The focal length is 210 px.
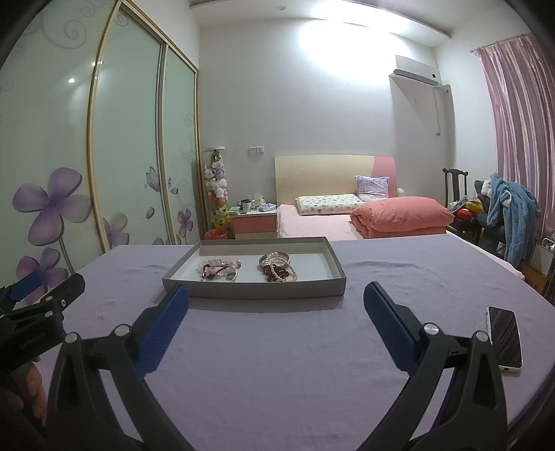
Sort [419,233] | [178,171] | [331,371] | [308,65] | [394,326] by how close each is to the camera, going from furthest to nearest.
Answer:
1. [308,65]
2. [178,171]
3. [419,233]
4. [331,371]
5. [394,326]

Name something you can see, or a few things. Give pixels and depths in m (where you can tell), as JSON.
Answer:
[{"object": "dark phone", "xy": [504, 341]}, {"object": "shallow grey tray", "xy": [256, 290], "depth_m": 0.328}, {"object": "silver bangle", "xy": [218, 269]}, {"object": "pink quilt", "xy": [398, 216], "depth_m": 1.190}]

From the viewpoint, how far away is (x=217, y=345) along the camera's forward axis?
9.27 inches

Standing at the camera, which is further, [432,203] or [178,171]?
[178,171]

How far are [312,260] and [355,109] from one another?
2.352 m

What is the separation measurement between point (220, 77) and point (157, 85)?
102.7 cm

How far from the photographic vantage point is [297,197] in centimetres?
232.5

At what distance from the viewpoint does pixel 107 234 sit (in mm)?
891

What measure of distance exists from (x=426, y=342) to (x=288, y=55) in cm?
280.0

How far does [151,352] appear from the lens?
2.47 inches

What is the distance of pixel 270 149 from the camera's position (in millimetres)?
2266

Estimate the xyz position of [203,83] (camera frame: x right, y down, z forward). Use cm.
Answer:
(-88.9, -172.3, 203.0)

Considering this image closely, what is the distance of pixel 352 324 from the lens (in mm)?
258

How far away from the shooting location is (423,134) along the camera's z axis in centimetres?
214.0

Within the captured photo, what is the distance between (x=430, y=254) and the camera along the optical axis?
43.1 cm

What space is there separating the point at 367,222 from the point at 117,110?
5.776ft

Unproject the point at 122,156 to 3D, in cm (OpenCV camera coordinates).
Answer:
(-94.8, -43.1, 100.9)

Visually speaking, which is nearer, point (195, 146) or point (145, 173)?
point (145, 173)
